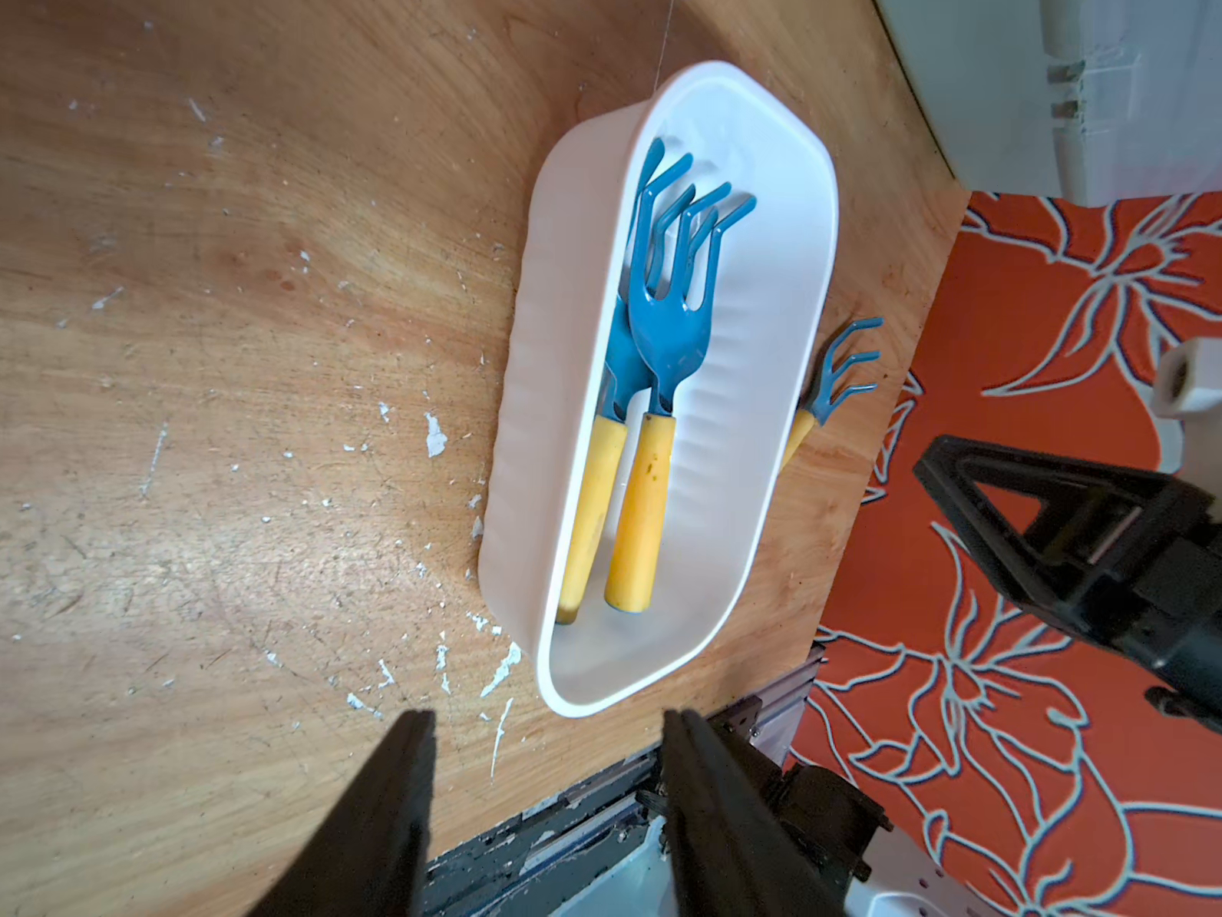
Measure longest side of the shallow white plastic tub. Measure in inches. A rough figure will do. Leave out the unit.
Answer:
9
